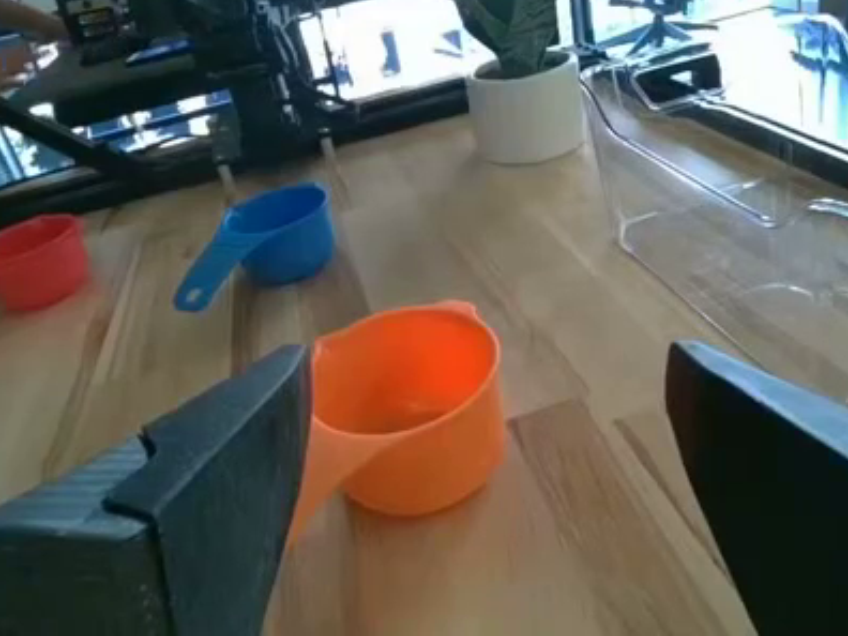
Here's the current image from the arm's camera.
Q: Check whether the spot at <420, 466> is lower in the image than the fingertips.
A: Yes.
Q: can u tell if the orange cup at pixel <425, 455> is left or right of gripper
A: Looks like left.
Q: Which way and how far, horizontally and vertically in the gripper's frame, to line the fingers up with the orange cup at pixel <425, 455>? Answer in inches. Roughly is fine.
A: It's 1in left and 4in down in the gripper's frame.
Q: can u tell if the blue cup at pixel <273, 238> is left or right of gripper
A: Looks like left.
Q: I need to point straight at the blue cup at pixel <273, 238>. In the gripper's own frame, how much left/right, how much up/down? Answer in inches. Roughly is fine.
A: In the gripper frame, pointing the fingers straight at the blue cup at pixel <273, 238> calls for a shift of 5in left and 4in down.
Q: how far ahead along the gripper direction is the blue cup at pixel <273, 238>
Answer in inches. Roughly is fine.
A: Estimated 13in.
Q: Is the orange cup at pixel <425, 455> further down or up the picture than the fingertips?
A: In the picture, the orange cup at pixel <425, 455> appears further down.
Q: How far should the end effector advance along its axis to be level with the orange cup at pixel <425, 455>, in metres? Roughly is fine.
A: I'd say 0.12m.
